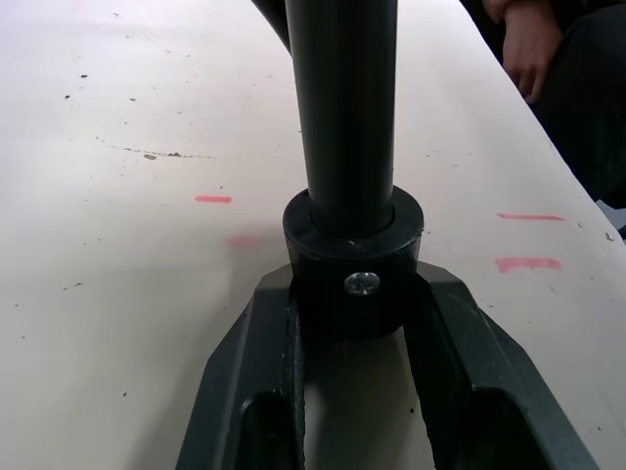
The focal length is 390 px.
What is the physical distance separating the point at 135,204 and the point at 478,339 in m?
0.10

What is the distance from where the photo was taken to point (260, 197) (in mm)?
120

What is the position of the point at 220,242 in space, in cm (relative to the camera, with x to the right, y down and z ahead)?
(-2.5, 0.3, 10.7)

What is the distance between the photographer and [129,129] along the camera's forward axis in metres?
0.14

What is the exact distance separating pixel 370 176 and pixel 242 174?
6.8 cm

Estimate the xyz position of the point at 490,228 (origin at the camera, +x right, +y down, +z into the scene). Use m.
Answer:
(0.056, -0.001, 0.121)

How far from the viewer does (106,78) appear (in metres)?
0.16

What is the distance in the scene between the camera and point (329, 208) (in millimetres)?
70

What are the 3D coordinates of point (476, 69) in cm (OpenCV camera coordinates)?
(8.3, -8.2, 19.2)

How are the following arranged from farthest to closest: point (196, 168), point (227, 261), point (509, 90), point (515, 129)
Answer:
point (509, 90) > point (515, 129) > point (196, 168) > point (227, 261)

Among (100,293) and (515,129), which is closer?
(100,293)

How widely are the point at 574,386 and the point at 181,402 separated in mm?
89

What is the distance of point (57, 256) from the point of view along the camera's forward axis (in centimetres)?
10.1

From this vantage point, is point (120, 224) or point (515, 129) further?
point (515, 129)

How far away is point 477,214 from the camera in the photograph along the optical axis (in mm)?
125

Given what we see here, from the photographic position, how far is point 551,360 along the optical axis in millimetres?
93

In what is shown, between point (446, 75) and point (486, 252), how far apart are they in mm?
107

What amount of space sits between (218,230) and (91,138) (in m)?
0.06

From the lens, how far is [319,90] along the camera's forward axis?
0.06m

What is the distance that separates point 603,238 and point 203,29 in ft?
0.63

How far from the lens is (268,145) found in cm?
13.7

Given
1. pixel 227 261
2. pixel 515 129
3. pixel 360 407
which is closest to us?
pixel 360 407

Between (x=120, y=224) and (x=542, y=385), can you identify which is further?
(x=120, y=224)
